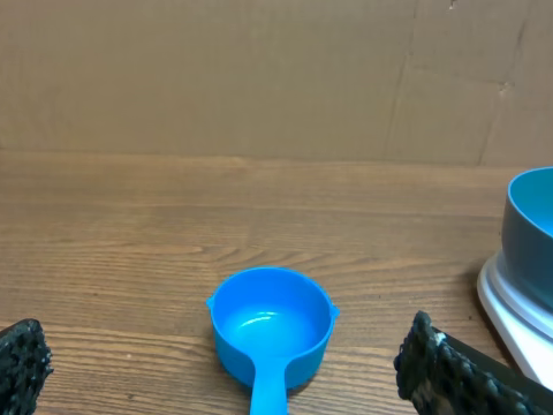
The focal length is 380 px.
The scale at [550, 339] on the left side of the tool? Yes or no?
no
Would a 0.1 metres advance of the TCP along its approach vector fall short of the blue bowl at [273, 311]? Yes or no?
yes
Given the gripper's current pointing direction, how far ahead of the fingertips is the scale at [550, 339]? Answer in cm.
12.7
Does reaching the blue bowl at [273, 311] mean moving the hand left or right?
right
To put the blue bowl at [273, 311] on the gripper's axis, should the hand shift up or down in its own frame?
down
